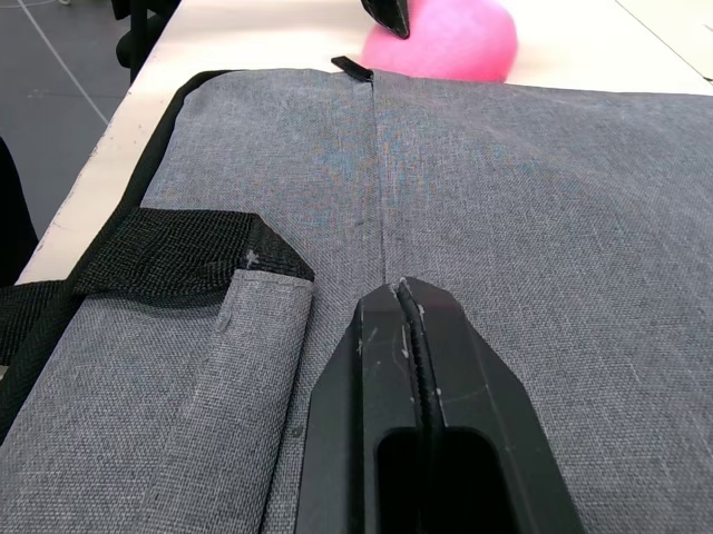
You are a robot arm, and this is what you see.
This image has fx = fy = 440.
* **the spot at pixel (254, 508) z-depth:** 77 mm
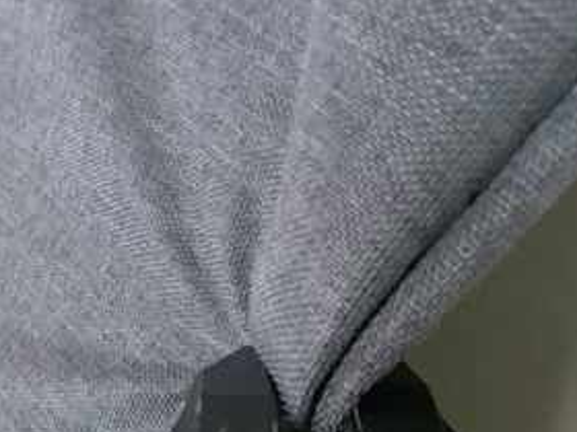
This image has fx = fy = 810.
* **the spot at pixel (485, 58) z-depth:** 68 mm
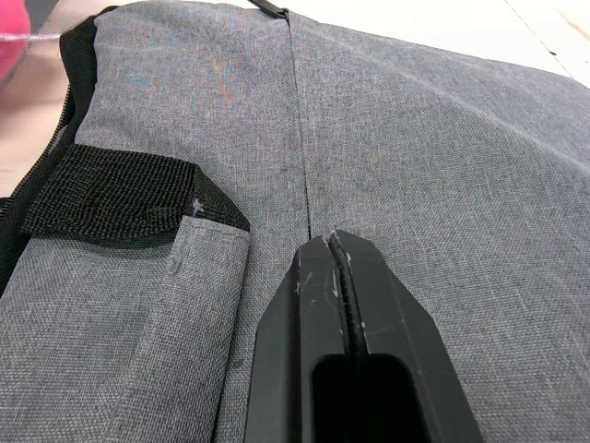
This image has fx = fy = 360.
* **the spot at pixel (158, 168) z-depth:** 112 mm
